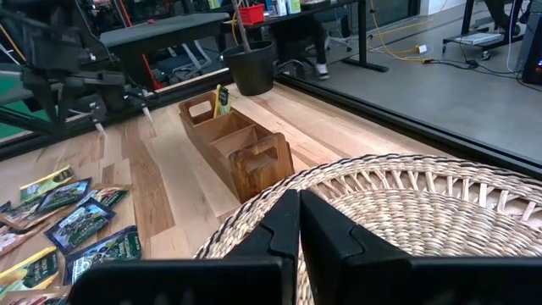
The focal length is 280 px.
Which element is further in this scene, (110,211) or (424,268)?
(110,211)

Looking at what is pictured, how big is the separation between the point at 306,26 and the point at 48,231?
279.3cm

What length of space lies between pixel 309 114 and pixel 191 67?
321.0cm

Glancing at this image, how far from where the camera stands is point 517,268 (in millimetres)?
35

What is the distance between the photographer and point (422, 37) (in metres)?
3.595

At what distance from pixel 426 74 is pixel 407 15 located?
6.959ft

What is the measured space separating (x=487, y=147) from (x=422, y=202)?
0.110m

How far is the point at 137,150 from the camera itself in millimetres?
502

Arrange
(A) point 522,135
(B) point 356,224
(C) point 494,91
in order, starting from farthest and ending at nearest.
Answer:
(C) point 494,91 > (A) point 522,135 > (B) point 356,224

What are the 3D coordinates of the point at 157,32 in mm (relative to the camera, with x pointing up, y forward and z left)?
(424, 963, 423)

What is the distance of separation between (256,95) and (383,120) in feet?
1.038

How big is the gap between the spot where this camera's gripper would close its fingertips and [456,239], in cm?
19.3

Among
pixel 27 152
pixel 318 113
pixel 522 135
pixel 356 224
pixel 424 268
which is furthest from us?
pixel 522 135

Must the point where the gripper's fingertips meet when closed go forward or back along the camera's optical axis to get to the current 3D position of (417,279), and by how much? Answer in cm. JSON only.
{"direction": "back", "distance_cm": 7.4}

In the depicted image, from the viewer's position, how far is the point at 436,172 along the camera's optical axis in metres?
0.298

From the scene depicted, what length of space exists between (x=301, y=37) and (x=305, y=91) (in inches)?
94.70

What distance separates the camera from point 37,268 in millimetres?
293

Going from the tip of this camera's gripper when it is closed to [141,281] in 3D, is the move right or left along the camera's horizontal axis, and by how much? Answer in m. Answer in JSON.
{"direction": "left", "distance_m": 0.028}

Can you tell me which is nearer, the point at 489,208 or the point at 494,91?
the point at 489,208

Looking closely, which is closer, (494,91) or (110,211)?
(110,211)

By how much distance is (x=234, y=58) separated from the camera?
0.604 m

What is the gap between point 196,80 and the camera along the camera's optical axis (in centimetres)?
77.0

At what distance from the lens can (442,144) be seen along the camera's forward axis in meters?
0.336

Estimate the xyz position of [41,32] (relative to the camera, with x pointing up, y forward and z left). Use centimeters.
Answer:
(15.8, 35.7, 30.9)

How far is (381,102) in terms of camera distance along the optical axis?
234.5cm

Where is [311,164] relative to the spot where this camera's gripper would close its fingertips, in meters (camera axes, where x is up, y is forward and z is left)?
(0.002, 0.257, -0.036)

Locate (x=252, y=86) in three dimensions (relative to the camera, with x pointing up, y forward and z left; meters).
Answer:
(0.151, 0.630, 0.054)
